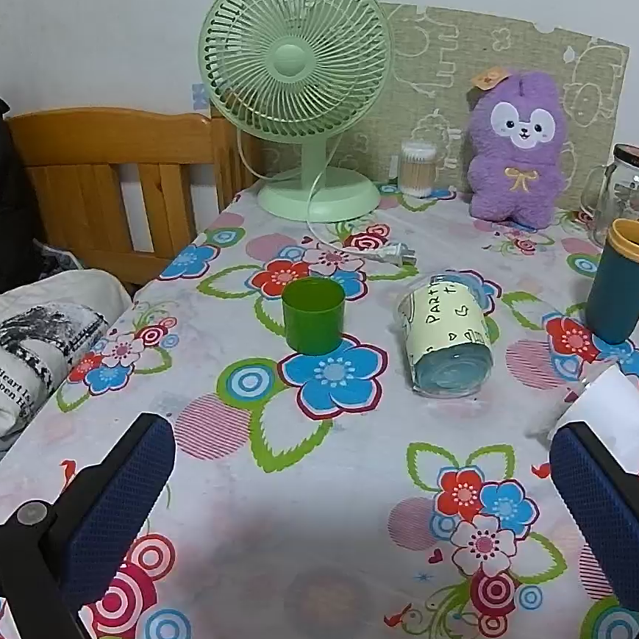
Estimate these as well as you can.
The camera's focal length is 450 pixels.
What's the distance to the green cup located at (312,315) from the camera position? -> About 35.2 centimeters
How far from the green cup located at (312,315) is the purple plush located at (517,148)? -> About 38.6 centimeters
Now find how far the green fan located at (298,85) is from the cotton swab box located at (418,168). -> About 25.6 centimeters
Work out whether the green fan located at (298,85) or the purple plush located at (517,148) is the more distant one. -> The purple plush
